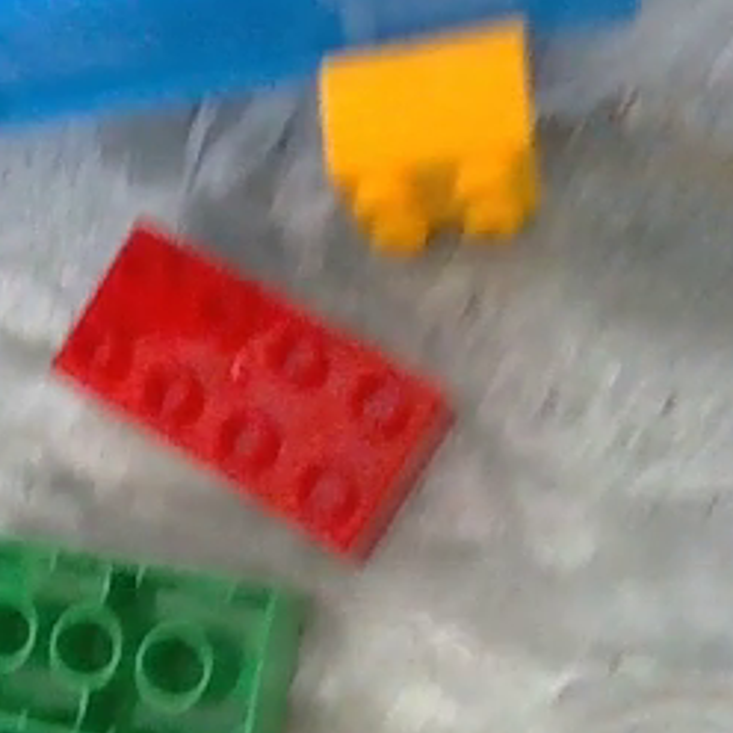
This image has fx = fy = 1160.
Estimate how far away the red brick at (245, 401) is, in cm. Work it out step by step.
True size ≈ 3.1 cm
Endpoints: (206, 464), (304, 309)
Size in pixels = √((304 − 206)² + (464 − 309)²) = 183 px
Depth = focal length × true size ÷ size in pixels = 1160 × 3.1 ÷ 183 = 19.7 cm
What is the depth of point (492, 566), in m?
0.196
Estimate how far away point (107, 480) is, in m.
0.220
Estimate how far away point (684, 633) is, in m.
0.185
